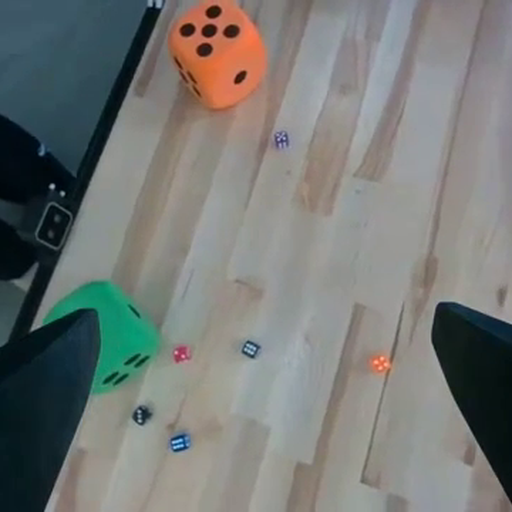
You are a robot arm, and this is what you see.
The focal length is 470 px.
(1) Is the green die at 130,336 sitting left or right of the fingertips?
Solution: Left.
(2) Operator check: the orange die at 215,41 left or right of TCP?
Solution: Left.
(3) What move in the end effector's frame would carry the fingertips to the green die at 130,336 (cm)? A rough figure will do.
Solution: Left: 10 centimetres, down: 16 centimetres, forward: 27 centimetres.
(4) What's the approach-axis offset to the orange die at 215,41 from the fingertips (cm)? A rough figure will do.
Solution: About 41 centimetres.
